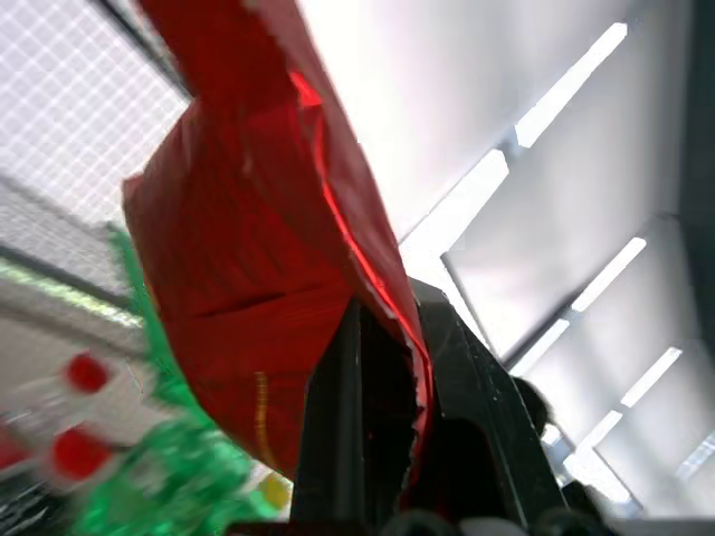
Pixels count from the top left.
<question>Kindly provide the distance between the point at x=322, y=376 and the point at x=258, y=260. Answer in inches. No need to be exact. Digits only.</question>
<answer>2</answer>
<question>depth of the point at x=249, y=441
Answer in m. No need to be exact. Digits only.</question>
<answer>0.12</answer>
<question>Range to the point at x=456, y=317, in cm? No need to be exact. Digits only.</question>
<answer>8</answer>
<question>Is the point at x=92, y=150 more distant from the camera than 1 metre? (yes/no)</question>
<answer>No.</answer>
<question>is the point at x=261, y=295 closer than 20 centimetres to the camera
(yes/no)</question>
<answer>Yes.</answer>
